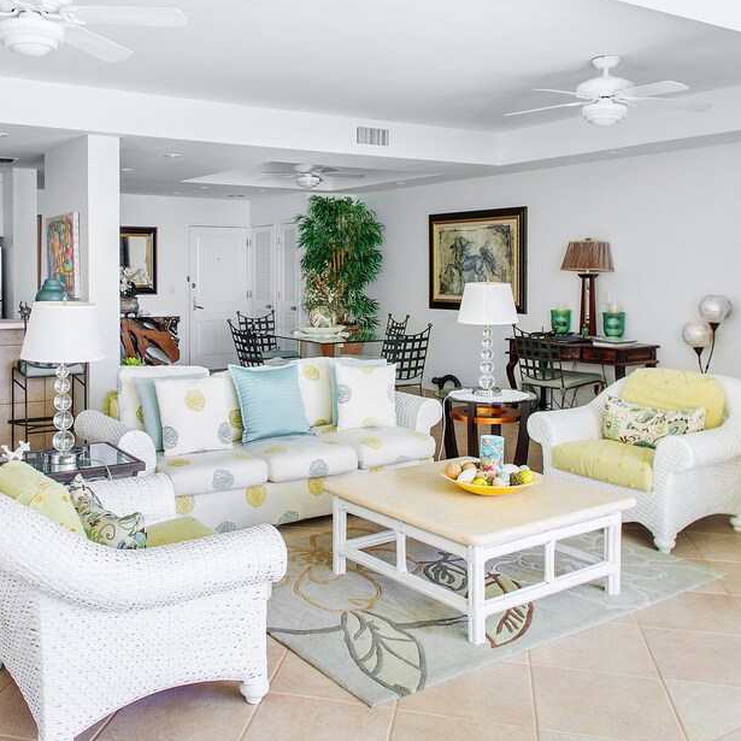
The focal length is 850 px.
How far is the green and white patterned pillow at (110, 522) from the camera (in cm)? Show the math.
Edge pixels: (68, 490), (147, 540)
Physical size ≈ 28.5 cm
Size in pixels = sqrt((147 - 68)^2 + (540 - 490)^2) = 93 px
Distance = focal length * physical size / size in pixels = 850 * 28.5 / 93 = 260.5 cm
